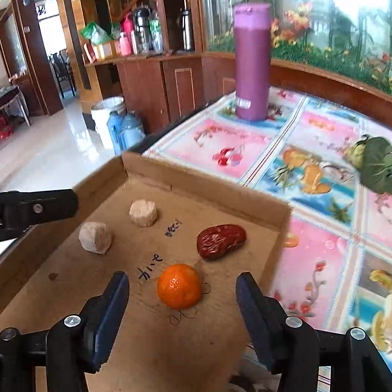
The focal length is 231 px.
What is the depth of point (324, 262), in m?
0.182
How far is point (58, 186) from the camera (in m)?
1.553
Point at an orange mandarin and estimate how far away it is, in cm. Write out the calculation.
Position in the image: (179, 285)
Endpoints: (157, 295), (200, 279)
Span in pixels = √((200 − 157)² + (295 − 279)²) = 46 px
True span ≈ 3.2 cm
Depth = focal length × true span / span in pixels = 231 × 3.2 / 46 = 16.1 cm
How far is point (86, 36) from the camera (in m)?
1.237
